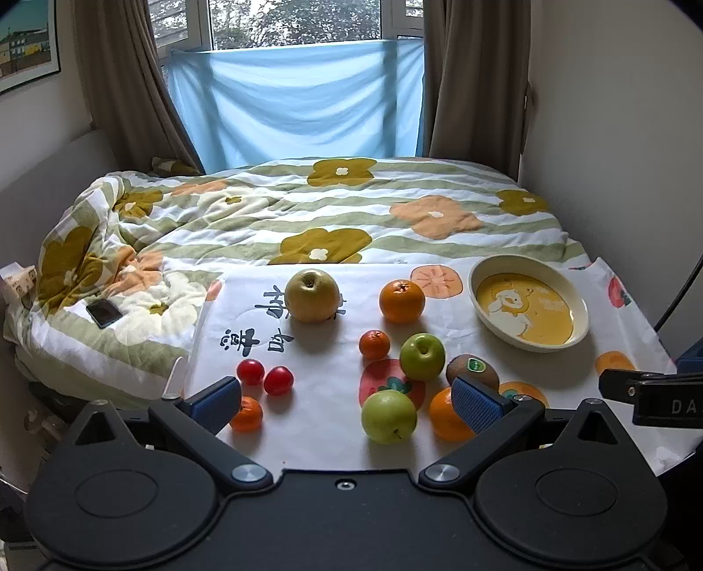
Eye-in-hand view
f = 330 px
What's the range from the camera to the green apple?
roughly 11.3 in
Is the green apple's width under 4.6 in?
yes
